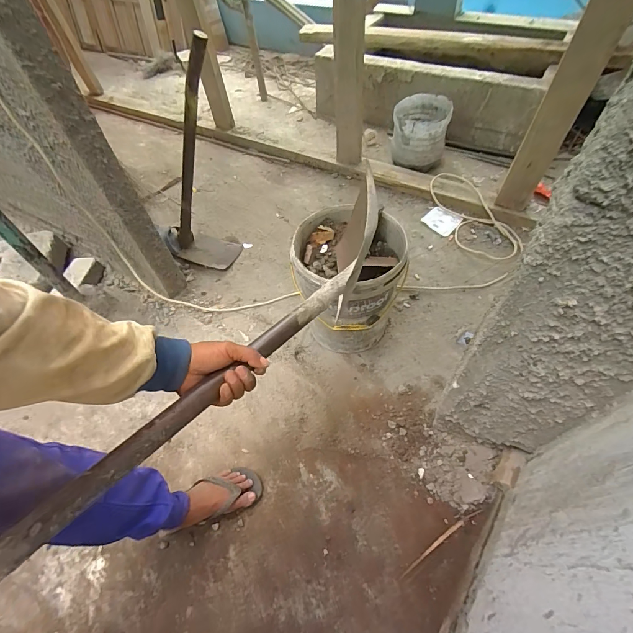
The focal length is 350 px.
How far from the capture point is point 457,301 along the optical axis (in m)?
1.230

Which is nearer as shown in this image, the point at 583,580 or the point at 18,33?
the point at 583,580

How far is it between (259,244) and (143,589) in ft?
3.772

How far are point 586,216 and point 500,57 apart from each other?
70.68 inches

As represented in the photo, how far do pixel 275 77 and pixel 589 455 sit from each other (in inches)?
102.71

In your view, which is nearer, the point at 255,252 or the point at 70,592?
the point at 70,592

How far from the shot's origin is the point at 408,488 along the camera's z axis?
0.879 metres

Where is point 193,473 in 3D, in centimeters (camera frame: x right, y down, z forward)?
(-33.1, 42.3, 94.5)

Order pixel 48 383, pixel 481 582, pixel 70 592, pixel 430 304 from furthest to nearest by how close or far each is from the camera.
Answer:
pixel 430 304 > pixel 70 592 > pixel 481 582 > pixel 48 383

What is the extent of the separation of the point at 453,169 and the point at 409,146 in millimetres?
286

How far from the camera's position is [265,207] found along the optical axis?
1585mm

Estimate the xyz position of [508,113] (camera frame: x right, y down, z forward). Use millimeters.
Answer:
(850, -900, 1552)

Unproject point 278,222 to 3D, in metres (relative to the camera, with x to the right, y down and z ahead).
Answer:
(-0.166, -0.409, 1.524)

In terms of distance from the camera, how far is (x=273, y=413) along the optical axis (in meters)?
1.025

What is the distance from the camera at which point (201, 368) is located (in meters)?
0.473

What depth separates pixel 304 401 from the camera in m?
1.029

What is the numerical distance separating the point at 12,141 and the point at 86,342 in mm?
959

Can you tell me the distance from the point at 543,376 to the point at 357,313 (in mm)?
490

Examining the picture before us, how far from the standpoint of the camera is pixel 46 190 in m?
1.080

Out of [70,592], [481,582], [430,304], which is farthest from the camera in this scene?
[430,304]

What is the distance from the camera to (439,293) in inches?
49.28

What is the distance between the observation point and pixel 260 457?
95.9cm

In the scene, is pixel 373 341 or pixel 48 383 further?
pixel 373 341
